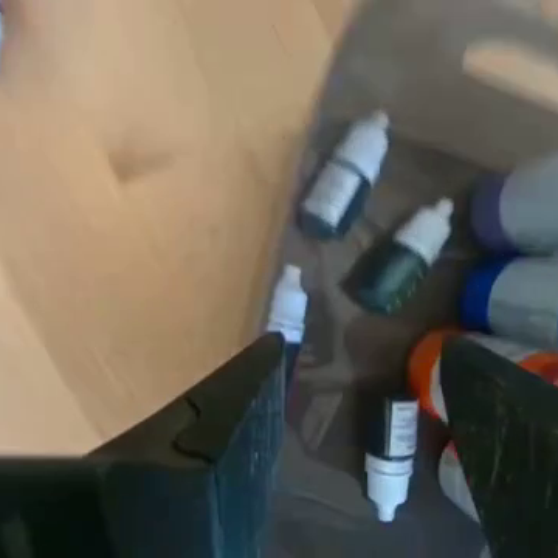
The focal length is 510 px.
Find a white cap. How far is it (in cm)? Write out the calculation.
Position in the image: (422, 234)
Edges: (414, 214), (447, 238)
Apparent span = √((447 - 414)² + (238 - 214)²) = 41 px
True span ≈ 1.5 cm
Distance from the camera = focal length · true span / apparent span = 510 · 1.5 / 41 = 18.7 cm
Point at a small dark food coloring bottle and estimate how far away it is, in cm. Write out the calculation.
Position in the image: (391, 268)
Edges: (359, 303), (451, 211)
Apparent span = √((451 - 359)² + (303 - 211)²) = 130 px
True span ≈ 5.1 cm
Distance from the camera = focal length · true span / apparent span = 510 · 5.1 / 130 = 20.0 cm
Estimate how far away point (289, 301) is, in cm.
17.3
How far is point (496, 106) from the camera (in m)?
0.214
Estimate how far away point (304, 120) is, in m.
0.192
